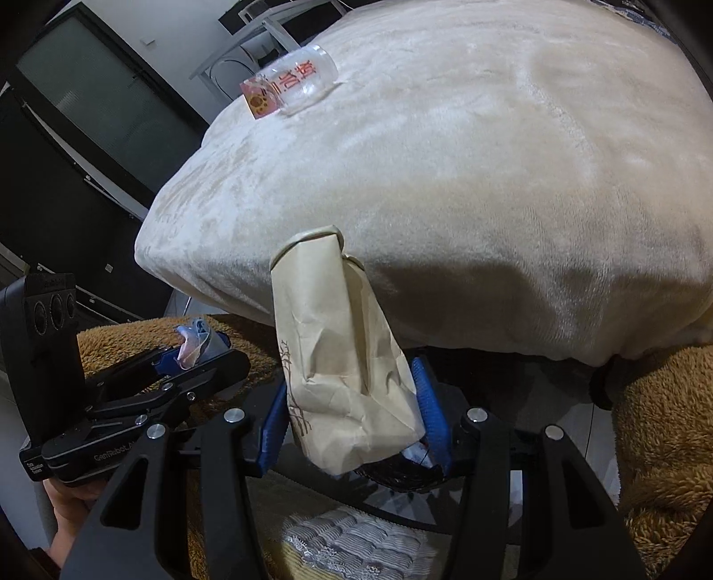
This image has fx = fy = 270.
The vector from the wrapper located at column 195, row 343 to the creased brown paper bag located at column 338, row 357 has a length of 9.3 cm.
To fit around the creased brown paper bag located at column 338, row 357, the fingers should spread 4.2 cm.
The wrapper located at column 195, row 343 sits 13.2 cm from the camera.
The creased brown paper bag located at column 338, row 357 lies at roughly 8.8 cm from the camera.
